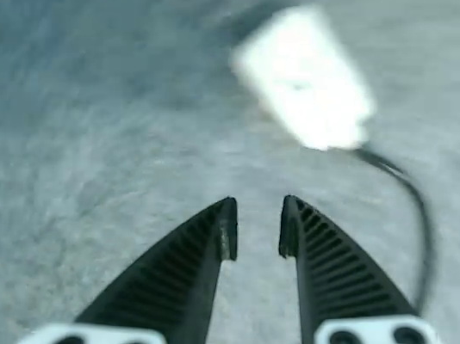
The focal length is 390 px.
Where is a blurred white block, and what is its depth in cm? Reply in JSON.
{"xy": [306, 76], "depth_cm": 16.3}
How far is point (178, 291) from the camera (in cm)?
8.9
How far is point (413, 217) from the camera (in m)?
0.182
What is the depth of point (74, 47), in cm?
14.7
